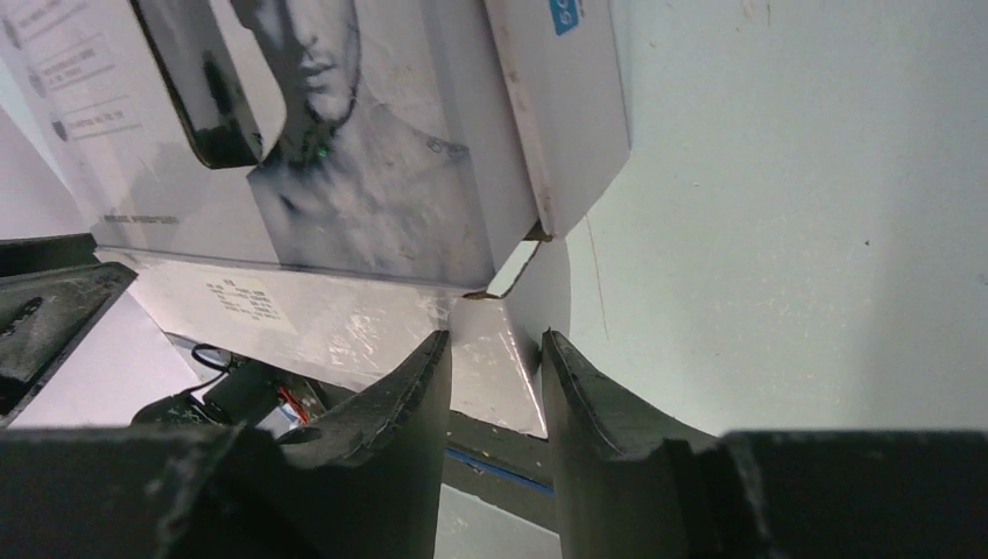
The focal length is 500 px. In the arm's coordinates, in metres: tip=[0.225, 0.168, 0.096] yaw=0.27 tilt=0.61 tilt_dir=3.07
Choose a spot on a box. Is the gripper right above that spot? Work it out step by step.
Box: at (313, 144)
Spot straight below the gripper: (496, 339)
Error right in the image ~ -0.052 m
Error up in the image ~ 0.052 m
Image right, in the arm's axes = (cos(yaw), sin(yaw)) = (cos(0.27), sin(0.27)) = (0.964, 0.267)
Image up, in the arm's axes = (-sin(yaw), cos(yaw)) = (-0.267, 0.964)
Move = error right * image right + error up * image up = -0.052 * (0.964, 0.267) + 0.052 * (-0.267, 0.964) = (-0.064, 0.036) m
Target = tip + move = (0.225, 0.168) + (-0.064, 0.036) = (0.161, 0.204) m
Length of the move = sqrt((-0.064)**2 + 0.036**2) = 0.073 m
Lined up (within 0.02 m)? 0.073 >= 0.02, so no
